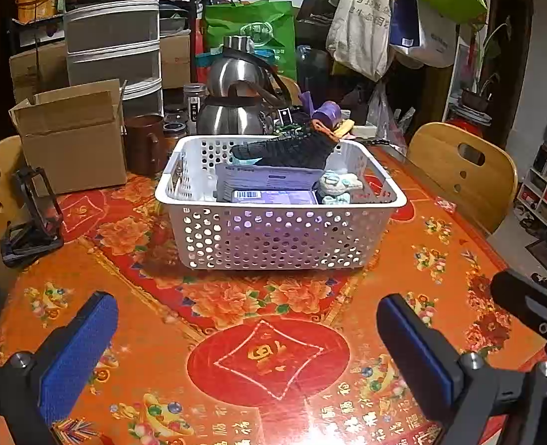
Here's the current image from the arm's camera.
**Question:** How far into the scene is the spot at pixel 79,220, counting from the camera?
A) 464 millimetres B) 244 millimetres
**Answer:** A)

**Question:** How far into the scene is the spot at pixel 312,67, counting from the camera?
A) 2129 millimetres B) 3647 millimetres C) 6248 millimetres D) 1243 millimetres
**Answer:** D)

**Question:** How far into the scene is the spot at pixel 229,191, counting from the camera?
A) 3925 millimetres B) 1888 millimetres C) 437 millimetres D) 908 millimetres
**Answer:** C)

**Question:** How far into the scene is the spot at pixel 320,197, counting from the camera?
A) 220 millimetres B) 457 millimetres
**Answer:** B)

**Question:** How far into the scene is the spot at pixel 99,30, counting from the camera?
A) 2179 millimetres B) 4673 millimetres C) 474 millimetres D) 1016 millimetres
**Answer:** C)

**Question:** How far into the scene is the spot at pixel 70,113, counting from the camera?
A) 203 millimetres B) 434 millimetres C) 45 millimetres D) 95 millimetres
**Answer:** B)

